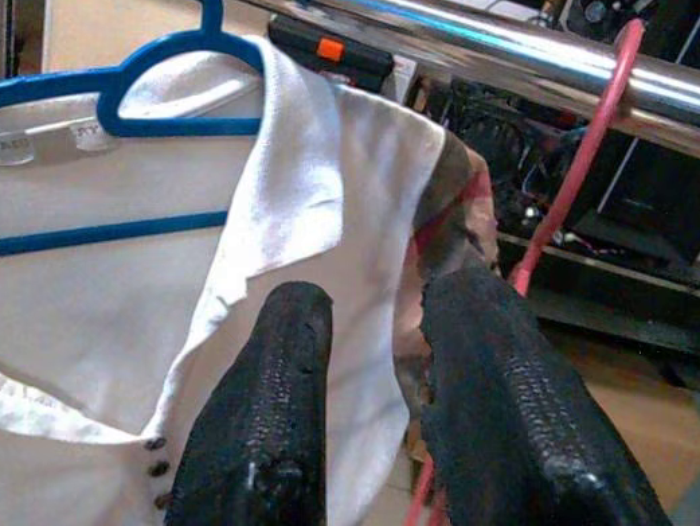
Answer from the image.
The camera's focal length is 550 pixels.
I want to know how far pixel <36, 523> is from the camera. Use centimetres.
26.3 centimetres
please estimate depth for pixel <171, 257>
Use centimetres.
25.7 centimetres
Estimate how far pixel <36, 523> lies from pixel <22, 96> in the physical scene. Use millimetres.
201 millimetres
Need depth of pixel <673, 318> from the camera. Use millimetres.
850 millimetres
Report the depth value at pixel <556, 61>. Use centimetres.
17.2 centimetres
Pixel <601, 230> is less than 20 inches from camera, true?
No
